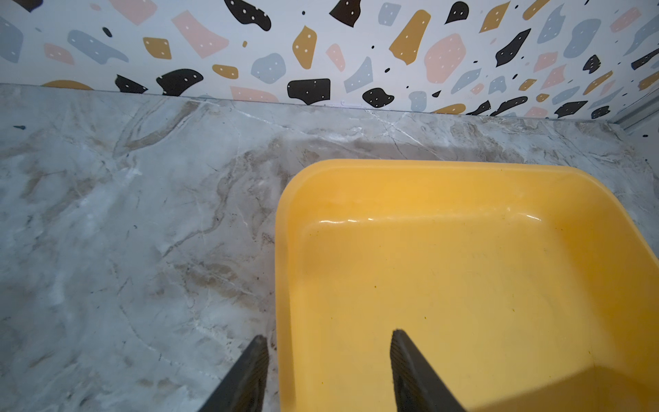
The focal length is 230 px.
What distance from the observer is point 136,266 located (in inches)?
7.20

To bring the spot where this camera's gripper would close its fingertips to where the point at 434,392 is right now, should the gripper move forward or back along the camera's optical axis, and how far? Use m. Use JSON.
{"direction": "back", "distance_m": 0.033}

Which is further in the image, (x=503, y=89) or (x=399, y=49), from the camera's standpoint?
(x=503, y=89)

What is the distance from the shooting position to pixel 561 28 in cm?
29.9

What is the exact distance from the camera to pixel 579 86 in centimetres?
39.5

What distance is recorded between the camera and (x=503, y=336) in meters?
0.207

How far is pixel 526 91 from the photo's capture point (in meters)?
0.379

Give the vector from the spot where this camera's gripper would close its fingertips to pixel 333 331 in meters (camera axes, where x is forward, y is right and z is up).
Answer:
(0.088, 0.006, -0.037)

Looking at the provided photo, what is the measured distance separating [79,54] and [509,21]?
458mm

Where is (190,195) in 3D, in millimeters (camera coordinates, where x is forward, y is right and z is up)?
(214, -125, 17)

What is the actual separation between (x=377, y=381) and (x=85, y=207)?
10.67 inches

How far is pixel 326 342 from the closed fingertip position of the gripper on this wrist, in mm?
94

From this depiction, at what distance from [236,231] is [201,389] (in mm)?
112

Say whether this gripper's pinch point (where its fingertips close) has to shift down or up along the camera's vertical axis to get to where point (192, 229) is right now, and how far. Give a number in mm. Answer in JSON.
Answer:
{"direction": "up", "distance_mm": 38}

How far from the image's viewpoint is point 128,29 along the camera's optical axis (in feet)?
0.685

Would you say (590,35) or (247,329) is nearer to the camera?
(247,329)

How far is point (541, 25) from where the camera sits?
0.287 metres

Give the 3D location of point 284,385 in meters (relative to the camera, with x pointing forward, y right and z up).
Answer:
(0.114, -0.021, -0.079)

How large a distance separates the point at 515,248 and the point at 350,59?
27.2 cm

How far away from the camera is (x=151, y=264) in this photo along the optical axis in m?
0.186

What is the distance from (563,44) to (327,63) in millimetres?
335

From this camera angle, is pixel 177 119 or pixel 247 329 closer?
pixel 247 329

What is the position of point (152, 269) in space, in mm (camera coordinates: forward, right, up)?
(185, -138, -41)

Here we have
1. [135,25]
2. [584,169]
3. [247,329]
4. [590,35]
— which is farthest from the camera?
[584,169]

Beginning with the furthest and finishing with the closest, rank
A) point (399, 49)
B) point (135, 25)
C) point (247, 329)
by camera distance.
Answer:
1. point (399, 49)
2. point (135, 25)
3. point (247, 329)

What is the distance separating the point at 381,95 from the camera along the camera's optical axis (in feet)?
1.073
